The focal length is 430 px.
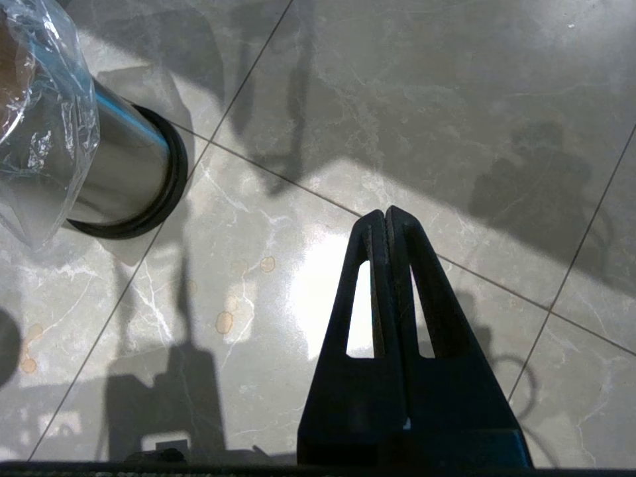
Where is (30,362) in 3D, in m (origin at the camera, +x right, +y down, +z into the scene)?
(-0.455, 0.196, 0.709)

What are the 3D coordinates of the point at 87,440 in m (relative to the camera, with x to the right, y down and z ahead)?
(-0.350, 0.309, 0.674)

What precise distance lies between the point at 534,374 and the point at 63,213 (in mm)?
635

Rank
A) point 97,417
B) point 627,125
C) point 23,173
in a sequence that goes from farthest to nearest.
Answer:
point 97,417
point 627,125
point 23,173

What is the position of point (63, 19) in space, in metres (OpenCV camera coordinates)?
(-0.258, -0.223, 0.455)

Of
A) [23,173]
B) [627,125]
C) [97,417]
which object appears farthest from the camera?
[97,417]

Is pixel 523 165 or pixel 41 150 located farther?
pixel 523 165

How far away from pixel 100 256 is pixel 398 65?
0.57 meters

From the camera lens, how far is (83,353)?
69.8 centimetres

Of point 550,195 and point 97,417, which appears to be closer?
point 550,195

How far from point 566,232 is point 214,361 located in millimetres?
564

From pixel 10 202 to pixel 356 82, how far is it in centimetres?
49.4

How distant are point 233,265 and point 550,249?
0.48 metres

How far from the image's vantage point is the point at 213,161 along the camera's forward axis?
712mm

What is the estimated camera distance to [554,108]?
2.083 ft

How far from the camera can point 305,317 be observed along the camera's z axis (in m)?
0.65

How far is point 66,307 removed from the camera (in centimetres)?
71.4

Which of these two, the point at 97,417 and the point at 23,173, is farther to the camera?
the point at 97,417

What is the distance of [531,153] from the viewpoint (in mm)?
631

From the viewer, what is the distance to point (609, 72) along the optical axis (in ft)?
2.06

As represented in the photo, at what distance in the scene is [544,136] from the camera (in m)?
0.63

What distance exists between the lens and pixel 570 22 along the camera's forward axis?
65.0 centimetres

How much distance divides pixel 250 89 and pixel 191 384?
479mm
